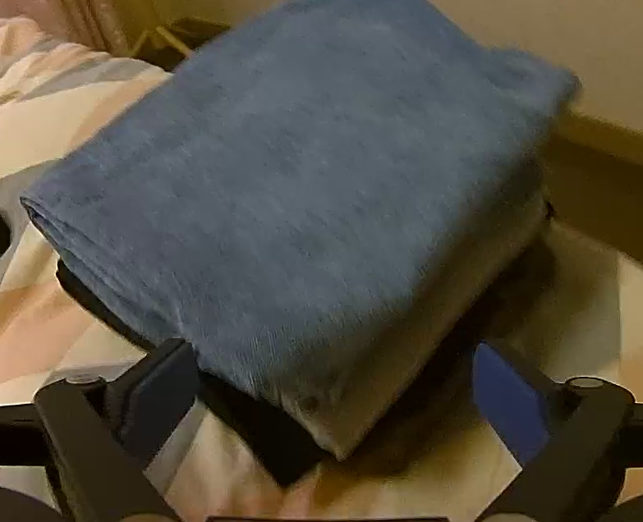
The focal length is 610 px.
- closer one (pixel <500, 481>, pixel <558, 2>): pixel <500, 481>
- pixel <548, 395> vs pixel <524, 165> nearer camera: pixel <548, 395>
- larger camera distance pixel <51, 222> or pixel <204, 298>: pixel <51, 222>
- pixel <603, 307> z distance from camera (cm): 33.4
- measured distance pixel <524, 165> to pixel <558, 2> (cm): 107.0
